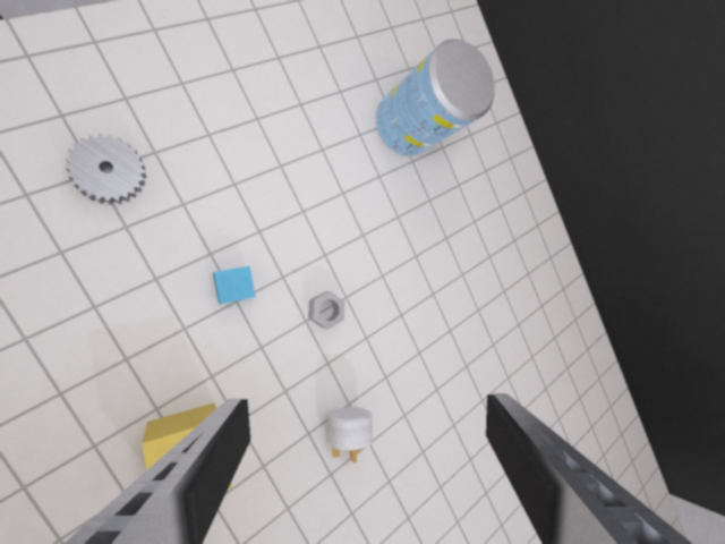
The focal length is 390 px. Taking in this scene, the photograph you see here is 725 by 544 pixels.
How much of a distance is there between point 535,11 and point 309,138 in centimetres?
44.6

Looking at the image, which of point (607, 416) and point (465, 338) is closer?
point (465, 338)

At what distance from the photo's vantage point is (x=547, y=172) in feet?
2.285

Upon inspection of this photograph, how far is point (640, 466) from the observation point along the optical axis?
60.0 cm

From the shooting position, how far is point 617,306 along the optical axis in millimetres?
706

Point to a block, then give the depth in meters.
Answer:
[233,285], 0.344 meters

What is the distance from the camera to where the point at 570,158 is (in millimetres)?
650

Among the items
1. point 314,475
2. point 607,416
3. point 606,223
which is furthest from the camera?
point 606,223

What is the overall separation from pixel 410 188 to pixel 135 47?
29.2 centimetres

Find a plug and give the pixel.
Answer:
(349,431)

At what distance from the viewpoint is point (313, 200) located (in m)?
0.399

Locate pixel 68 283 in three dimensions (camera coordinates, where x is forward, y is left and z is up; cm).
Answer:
(30.9, 23.2, -0.9)

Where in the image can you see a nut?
[337,309]

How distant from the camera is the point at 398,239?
439mm

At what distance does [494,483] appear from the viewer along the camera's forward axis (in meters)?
0.479

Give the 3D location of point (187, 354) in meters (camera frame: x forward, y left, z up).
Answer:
(0.343, 0.153, -0.072)

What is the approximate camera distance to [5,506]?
0.286 meters

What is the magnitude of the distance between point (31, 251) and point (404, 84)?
346 millimetres

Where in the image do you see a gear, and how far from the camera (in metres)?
(102, 158), 0.309 metres

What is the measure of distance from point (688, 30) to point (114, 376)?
0.708 metres

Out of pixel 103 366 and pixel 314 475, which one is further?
pixel 314 475

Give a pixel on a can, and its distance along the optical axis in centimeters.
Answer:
(436, 99), 34.2 centimeters
